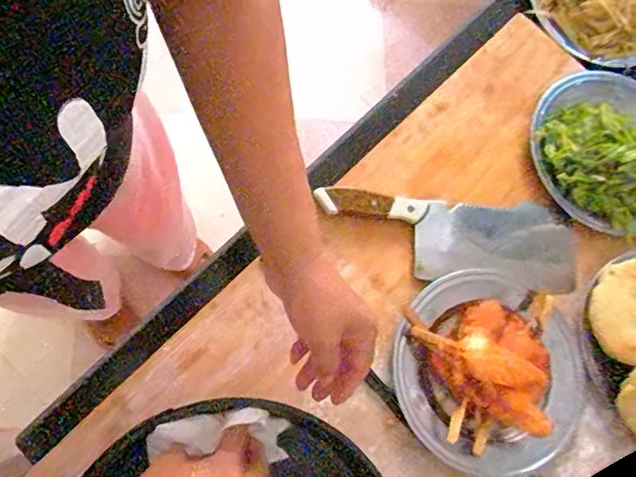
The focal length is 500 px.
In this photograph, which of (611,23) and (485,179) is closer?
(485,179)

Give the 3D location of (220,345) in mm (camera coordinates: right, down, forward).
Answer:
(-103, 112, 519)

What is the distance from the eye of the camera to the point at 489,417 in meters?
0.524

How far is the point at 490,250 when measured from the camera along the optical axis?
0.587 m

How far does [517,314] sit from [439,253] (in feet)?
0.342

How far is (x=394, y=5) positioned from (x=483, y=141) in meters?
0.263

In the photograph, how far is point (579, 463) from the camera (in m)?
0.565

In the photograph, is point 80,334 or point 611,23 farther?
point 80,334

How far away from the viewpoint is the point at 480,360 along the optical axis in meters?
0.526

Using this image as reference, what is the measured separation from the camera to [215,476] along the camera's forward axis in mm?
476

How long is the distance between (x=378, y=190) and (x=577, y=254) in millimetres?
238

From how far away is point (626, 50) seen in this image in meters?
0.699

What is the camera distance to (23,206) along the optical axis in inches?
8.14

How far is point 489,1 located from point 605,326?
17.57 inches

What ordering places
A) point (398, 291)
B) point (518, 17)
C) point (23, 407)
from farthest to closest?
point (23, 407), point (518, 17), point (398, 291)

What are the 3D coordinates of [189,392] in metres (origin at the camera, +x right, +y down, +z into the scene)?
(-0.132, 0.156, 0.501)

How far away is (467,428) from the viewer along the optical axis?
0.526m

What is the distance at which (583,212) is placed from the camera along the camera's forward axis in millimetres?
619

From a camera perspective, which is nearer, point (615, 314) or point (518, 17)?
point (615, 314)

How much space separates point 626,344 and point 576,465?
138mm

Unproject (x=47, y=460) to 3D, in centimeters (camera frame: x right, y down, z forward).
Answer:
(-26.6, 21.9, 47.3)

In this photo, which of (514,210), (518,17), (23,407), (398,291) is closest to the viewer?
(398,291)
